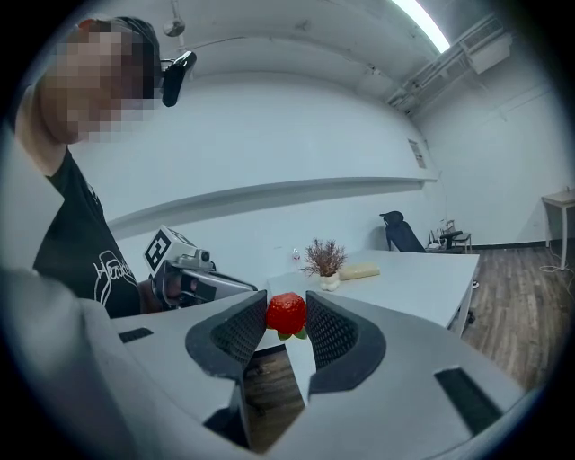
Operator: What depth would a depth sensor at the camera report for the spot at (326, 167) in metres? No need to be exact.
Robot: It's roughly 1.10m from the lens.
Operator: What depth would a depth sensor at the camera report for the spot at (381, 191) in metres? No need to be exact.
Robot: It's roughly 1.44m from the lens.
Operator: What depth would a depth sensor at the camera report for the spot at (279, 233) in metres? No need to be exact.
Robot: It's roughly 1.09m from the lens.
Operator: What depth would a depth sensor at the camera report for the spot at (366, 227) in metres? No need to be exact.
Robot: It's roughly 1.32m from the lens.
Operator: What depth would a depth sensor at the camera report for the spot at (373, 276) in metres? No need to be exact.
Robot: It's roughly 0.65m from the lens.
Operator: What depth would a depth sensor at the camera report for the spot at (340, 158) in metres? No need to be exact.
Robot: It's roughly 1.15m from the lens.
